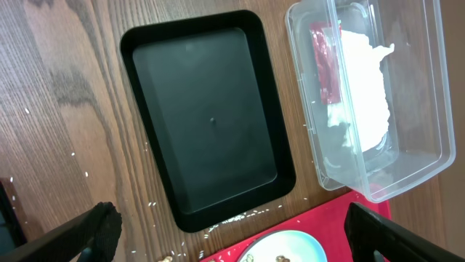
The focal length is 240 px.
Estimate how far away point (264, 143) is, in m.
0.379
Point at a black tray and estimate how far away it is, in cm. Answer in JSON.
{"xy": [197, 62], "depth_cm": 33.9}
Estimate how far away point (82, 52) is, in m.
0.295
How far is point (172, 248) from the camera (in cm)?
34.9
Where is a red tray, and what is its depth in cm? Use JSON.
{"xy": [320, 222], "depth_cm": 42.6}
